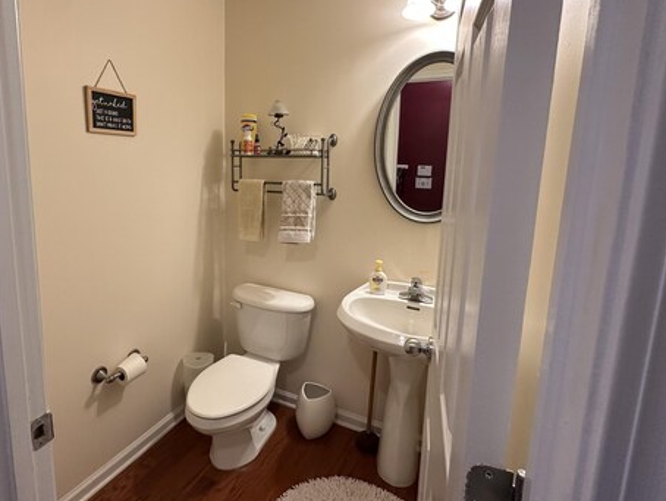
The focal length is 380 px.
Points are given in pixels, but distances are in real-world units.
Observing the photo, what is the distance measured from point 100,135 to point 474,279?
152 cm

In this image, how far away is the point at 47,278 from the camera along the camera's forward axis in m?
1.30

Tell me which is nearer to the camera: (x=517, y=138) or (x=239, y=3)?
(x=517, y=138)

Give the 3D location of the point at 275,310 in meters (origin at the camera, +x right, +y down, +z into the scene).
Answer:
(-0.31, 0.30, 1.96)

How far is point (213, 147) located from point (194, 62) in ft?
1.46

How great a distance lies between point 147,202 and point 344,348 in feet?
4.10

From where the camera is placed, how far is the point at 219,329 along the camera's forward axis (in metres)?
2.33

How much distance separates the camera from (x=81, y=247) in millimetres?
1411

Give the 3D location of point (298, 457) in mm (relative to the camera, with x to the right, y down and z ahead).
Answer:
(-183, 995, 1908)

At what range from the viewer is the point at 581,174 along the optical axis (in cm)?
31

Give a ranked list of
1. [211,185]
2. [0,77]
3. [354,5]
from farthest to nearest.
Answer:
[211,185] > [354,5] > [0,77]

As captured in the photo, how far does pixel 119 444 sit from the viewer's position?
1.71m

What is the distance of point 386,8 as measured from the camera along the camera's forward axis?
171cm

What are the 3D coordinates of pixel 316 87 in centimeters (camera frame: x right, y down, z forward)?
(-10, -83, 188)

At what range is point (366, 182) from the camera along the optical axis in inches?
74.3

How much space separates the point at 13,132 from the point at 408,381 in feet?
5.32

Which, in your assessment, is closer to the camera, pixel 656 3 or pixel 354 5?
pixel 656 3

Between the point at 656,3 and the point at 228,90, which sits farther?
the point at 228,90

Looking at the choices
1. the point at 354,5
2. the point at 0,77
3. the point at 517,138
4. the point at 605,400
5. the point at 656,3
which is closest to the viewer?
the point at 656,3

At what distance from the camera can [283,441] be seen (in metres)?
2.00

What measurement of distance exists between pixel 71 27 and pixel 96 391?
1449mm

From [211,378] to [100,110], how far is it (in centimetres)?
127

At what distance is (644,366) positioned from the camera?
296 millimetres
